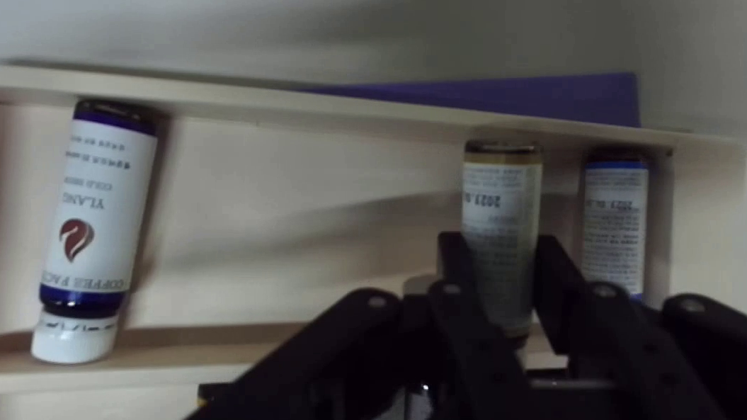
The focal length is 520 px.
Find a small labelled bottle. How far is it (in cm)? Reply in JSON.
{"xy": [503, 197], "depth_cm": 15.2}
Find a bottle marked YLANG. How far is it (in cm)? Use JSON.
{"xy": [95, 202], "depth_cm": 15.6}
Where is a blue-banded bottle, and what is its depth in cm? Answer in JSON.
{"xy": [614, 229], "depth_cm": 19.6}
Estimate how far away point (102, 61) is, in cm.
17.7
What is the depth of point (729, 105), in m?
0.26
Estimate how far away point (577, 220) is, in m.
0.22
